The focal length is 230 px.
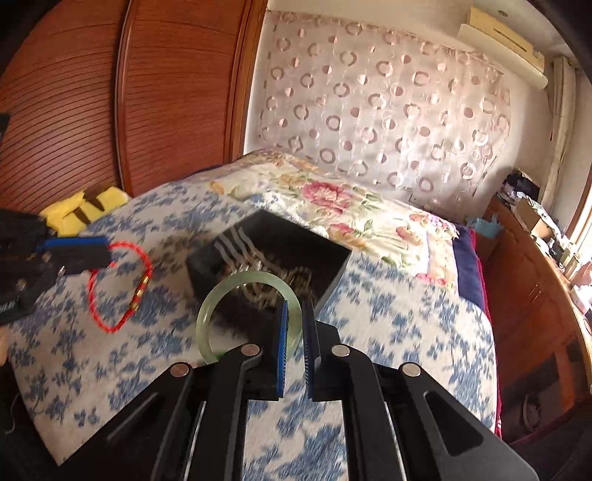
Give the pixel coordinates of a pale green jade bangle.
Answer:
[220,293]

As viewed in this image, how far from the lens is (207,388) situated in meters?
0.064

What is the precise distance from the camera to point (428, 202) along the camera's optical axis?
69.33 inches

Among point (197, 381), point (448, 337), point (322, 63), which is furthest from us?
point (322, 63)

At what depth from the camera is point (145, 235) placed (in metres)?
0.296

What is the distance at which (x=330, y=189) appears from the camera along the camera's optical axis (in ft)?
3.933

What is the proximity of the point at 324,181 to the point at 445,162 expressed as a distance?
47.13 inches

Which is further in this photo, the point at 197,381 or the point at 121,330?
the point at 121,330

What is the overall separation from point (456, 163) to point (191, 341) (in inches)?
83.42

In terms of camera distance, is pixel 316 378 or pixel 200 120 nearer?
pixel 316 378

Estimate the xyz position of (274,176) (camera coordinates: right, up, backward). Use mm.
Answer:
(-109, 402, -1204)

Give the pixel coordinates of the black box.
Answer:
(333,274)

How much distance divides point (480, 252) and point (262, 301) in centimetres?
180.1

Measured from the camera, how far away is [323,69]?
4.977 ft

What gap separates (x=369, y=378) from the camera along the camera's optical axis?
6.3 cm

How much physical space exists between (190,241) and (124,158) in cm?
72.7

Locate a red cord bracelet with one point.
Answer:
[122,285]

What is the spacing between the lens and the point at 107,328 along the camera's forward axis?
0.174 metres

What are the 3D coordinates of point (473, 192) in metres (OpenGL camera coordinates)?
(1.581, 0.507, -1.505)

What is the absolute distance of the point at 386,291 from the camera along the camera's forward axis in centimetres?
28.9
